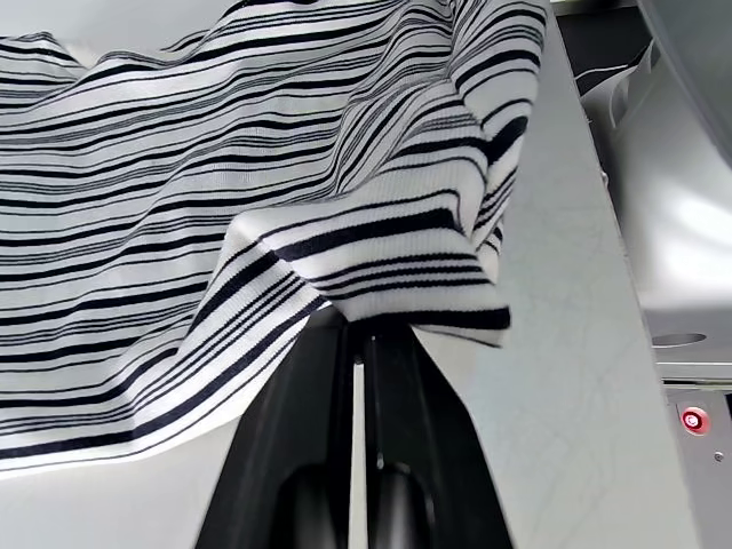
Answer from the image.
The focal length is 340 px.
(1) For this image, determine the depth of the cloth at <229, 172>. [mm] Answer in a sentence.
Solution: The cloth at <229, 172> is at a depth of 151mm.
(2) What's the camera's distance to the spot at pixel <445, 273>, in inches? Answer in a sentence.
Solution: Relative to the camera, the spot at pixel <445, 273> sits at a depth of 3.3in.
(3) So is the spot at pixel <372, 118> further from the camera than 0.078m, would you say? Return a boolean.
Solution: true
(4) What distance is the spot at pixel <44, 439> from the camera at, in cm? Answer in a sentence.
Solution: Measured from the camera, the spot at pixel <44, 439> is 12.8cm away.
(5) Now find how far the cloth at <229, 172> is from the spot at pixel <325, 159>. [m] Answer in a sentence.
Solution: The vector from the spot at pixel <325, 159> to the cloth at <229, 172> has a length of 0.043m.
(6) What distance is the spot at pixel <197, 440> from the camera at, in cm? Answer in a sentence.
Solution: The distance from the camera to the spot at pixel <197, 440> is 11.0cm.
